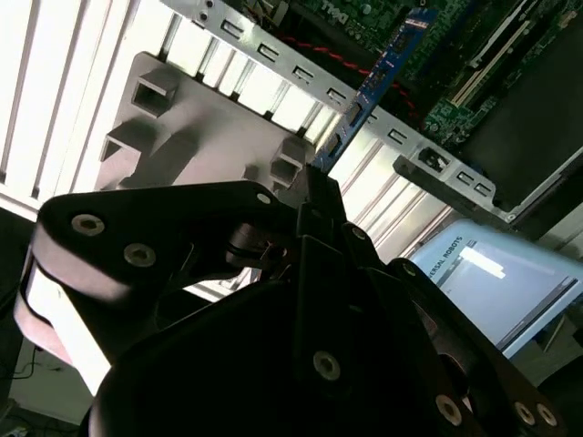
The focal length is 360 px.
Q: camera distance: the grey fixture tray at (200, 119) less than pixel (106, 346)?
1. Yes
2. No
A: 2
